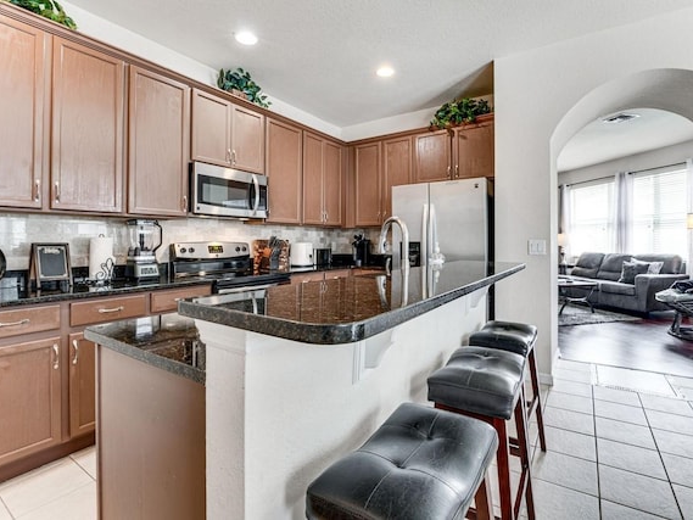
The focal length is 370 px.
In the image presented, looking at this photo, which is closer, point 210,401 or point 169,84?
point 210,401

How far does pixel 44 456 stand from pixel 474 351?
7.56 feet

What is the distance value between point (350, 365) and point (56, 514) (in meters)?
1.63

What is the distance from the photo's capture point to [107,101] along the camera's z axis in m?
2.46

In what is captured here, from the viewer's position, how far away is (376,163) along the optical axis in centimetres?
439

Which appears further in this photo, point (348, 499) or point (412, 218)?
point (412, 218)

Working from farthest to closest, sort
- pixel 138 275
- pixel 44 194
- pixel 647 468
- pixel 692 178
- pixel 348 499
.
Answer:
pixel 692 178
pixel 138 275
pixel 44 194
pixel 647 468
pixel 348 499

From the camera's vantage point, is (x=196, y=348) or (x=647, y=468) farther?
(x=647, y=468)

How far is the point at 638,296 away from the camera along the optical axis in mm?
5443

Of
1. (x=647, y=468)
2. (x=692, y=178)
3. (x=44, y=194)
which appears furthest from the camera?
(x=692, y=178)

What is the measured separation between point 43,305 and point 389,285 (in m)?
1.86

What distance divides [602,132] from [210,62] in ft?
17.9

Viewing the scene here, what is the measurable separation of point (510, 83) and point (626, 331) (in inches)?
144

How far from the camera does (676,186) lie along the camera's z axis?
6.06m

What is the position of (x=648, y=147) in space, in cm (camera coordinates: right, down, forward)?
(530, -196, 619)

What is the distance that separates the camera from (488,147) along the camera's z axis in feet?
11.7

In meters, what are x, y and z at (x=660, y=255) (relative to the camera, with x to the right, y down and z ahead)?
(5.33, -0.08, 5.97)

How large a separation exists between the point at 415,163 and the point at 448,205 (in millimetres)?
862

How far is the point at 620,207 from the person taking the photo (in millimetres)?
6791

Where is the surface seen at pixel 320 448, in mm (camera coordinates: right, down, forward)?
(-70, 530, 1031)

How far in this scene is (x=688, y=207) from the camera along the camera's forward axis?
571 cm

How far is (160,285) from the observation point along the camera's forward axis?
2423mm

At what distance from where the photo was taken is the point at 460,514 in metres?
0.78
